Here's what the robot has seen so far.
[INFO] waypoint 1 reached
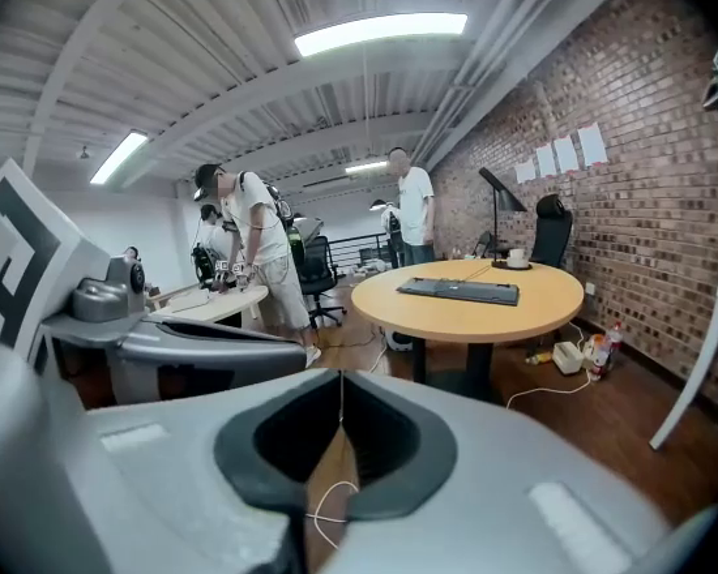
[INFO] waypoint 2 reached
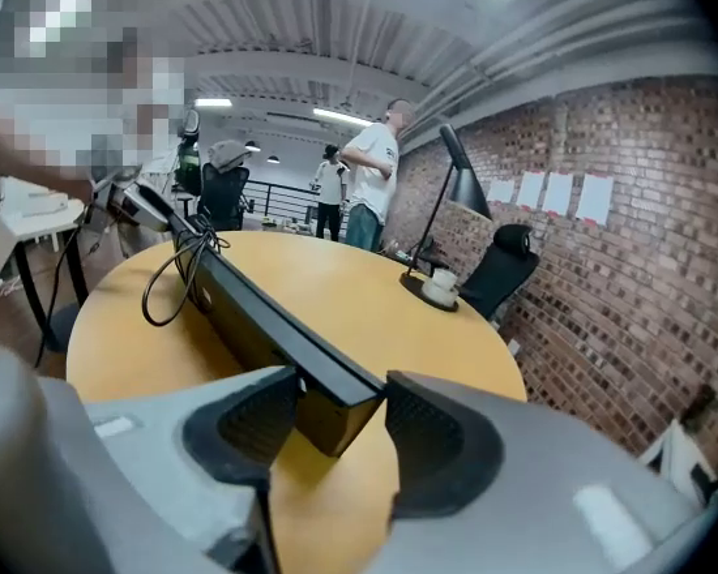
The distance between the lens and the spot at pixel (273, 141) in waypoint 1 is 2.81 meters.
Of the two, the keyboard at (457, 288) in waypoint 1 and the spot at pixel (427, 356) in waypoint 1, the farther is the spot at pixel (427, 356) in waypoint 1.
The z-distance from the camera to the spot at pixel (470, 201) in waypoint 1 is 2.98 meters.
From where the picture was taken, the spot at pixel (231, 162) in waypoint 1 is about 2.94 meters away.
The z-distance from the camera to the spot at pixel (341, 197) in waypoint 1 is 4.76 meters.
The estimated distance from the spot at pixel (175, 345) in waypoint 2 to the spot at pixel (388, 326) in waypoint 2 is 0.36 meters.
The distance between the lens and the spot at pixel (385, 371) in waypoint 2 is 0.28 meters.
